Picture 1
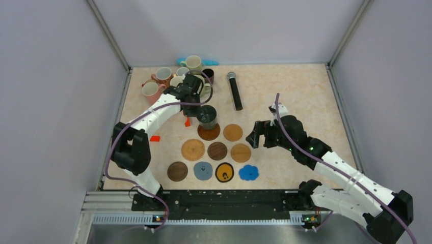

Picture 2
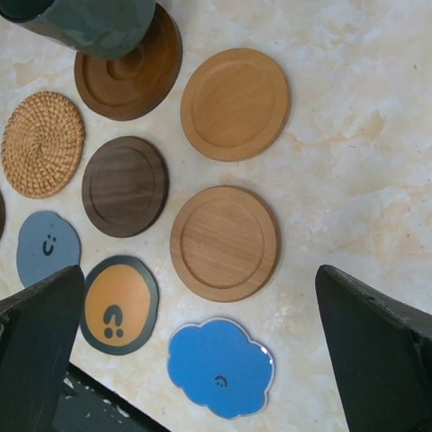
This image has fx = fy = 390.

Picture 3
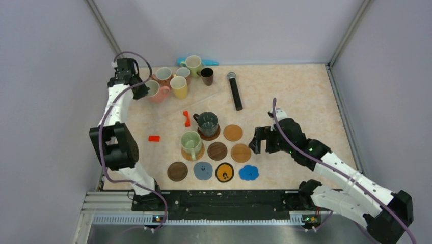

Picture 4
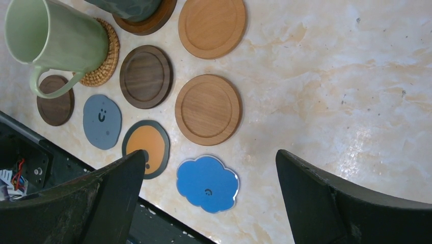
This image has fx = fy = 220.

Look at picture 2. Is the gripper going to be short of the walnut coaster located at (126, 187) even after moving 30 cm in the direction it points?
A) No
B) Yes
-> A
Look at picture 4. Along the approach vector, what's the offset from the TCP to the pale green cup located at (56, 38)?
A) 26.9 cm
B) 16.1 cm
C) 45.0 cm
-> B
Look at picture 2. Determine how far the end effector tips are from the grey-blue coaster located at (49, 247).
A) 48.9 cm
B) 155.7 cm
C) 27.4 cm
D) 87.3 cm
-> C
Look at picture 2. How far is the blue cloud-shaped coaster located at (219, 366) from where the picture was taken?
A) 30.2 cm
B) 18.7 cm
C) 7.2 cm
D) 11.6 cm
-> A
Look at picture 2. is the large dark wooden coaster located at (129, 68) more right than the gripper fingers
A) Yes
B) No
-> B
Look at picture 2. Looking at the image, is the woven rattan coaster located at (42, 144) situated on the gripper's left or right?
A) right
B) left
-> B
